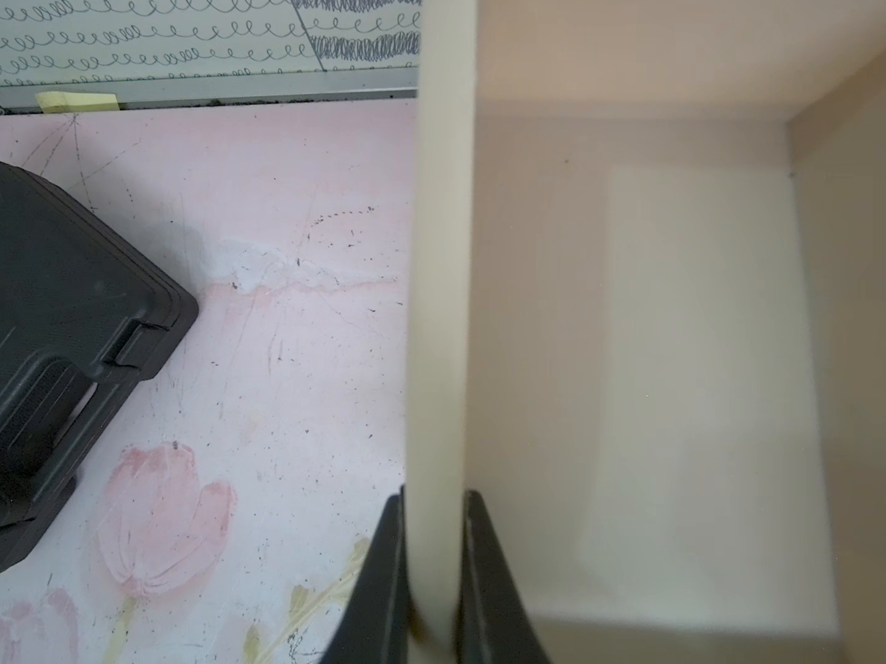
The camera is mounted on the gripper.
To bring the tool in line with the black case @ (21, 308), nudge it left.
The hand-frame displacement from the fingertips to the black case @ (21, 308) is 287 mm left, 57 mm down and 190 mm forward.
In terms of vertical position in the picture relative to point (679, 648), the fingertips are further up.
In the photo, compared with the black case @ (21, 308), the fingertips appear lower.
